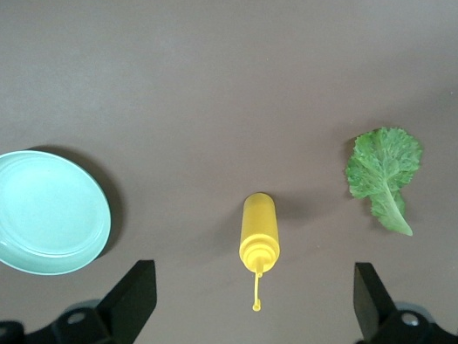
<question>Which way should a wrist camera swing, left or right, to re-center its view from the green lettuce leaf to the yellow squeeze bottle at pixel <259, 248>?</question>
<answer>Left</answer>
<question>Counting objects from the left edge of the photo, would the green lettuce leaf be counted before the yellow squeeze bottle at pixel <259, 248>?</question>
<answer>No</answer>
